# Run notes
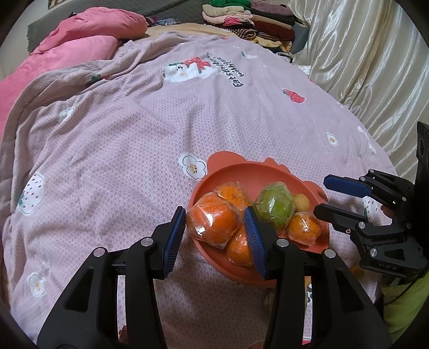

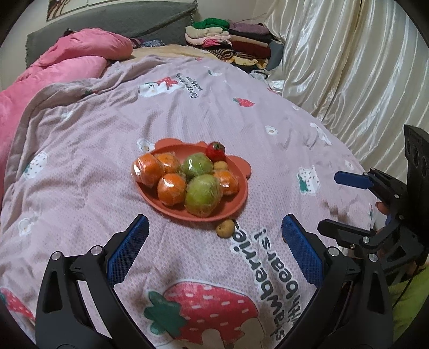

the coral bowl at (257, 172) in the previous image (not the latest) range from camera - 0.187 m.
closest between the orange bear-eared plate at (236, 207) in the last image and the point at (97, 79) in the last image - The orange bear-eared plate at (236, 207) in the last image.
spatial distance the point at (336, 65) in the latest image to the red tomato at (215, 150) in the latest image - 1.515 m.
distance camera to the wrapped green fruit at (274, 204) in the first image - 0.141 m.
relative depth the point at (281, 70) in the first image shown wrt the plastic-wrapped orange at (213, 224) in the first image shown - 0.325 m.
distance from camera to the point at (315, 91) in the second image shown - 1.177 m.
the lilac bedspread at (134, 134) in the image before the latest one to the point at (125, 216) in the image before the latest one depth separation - 0.056 m.
